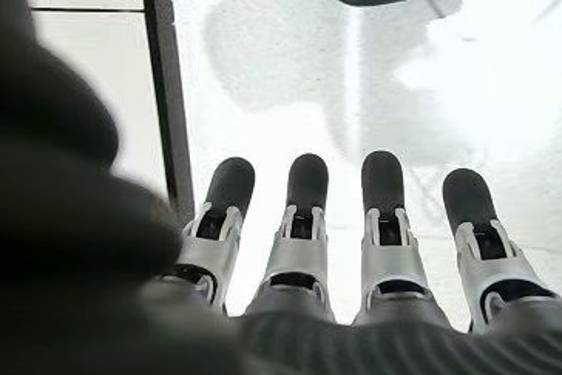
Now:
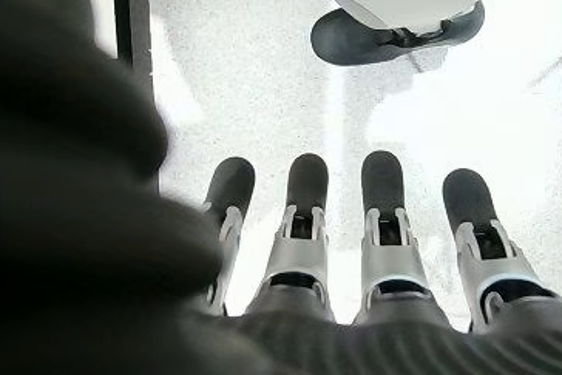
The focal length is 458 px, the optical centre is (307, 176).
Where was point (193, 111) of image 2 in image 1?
[214, 59]
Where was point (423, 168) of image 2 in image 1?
[439, 106]
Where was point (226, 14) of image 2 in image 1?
out of view
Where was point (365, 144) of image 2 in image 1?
[381, 86]
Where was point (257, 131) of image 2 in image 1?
[278, 76]
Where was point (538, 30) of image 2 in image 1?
out of view
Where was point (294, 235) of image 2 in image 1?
on the gripper
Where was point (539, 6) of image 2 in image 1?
out of view
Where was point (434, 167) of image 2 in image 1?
[449, 104]
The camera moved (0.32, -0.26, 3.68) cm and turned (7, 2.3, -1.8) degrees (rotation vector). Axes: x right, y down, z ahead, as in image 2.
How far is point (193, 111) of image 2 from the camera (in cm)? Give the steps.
Same point in image 1: (214, 59)
Lens distortion: small
Corrected for the turn = (214, 59) rotated by (-7, -2.3, 1.8) degrees = (200, 113)
Parallax in x = 200 - 193 = 7 px, too small to triangulate
Depth by eye ~ 61.2 cm
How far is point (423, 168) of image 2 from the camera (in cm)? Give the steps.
Same point in image 1: (439, 106)
Lens distortion: small
Corrected for the turn = (439, 106) rotated by (-7, -2.3, 1.8) degrees = (419, 167)
Parallax in x = 419 - 423 = -4 px, too small to triangulate
Depth by eye ~ 53.6 cm
